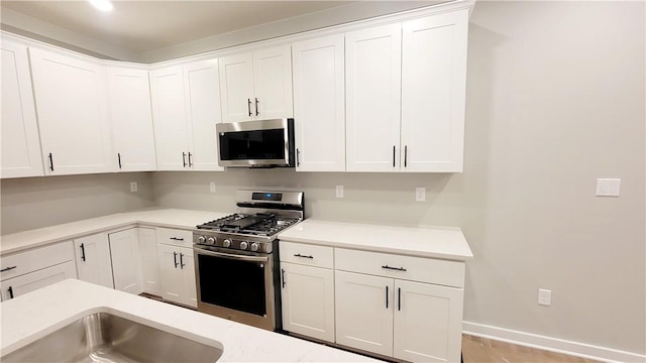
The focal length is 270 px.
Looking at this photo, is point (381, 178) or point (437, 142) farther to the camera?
point (381, 178)

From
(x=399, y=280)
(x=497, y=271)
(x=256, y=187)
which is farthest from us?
(x=256, y=187)

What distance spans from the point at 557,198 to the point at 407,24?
1677 mm

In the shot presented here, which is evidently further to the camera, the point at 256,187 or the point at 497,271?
the point at 256,187

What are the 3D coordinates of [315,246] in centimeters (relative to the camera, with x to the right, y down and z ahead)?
(-6, 49, 207)

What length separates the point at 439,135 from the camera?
6.49ft

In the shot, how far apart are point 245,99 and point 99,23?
1601 mm

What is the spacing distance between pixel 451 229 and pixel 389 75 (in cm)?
133

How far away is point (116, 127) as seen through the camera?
2836 mm

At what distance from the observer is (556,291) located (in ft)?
6.79

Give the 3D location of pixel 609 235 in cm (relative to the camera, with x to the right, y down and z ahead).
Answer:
(201, 38, 193)

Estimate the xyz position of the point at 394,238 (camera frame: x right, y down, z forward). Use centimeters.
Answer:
(53, 42, 204)

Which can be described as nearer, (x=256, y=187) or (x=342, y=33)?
(x=342, y=33)

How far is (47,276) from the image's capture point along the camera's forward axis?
218 centimetres

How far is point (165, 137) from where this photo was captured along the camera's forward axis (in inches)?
117

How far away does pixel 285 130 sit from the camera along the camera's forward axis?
7.68ft

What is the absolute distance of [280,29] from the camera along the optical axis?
266 centimetres

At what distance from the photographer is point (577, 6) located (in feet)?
6.08

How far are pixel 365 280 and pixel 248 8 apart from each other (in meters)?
2.46

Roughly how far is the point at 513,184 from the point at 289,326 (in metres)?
2.09

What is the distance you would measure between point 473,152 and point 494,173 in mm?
223

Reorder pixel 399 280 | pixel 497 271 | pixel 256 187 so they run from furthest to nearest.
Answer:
pixel 256 187 → pixel 497 271 → pixel 399 280

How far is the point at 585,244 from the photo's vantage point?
78.1 inches
